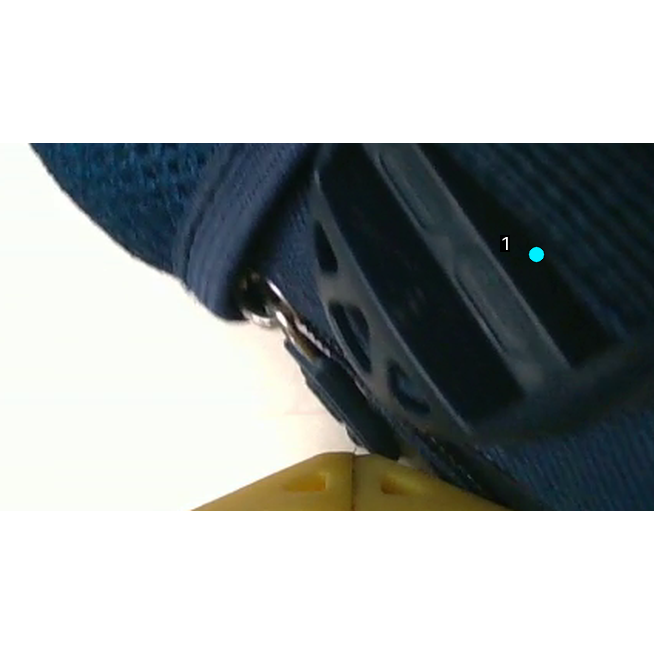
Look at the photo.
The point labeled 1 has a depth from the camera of 5.0 cm.
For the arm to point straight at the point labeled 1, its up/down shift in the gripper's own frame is 5.1 cm up.
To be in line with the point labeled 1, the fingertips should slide 1.5 cm to the right.
